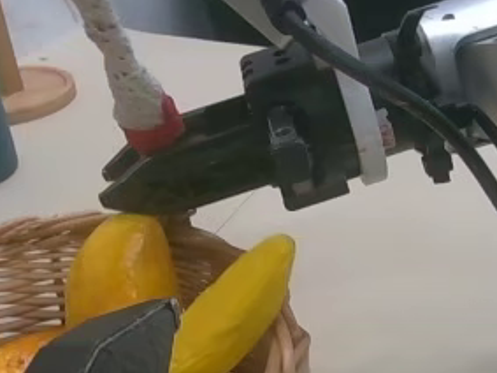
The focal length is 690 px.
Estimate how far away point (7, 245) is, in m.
0.318
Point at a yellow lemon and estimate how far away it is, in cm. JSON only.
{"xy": [122, 266], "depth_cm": 27.3}
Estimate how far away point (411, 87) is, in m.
0.264
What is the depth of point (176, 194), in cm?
28.3
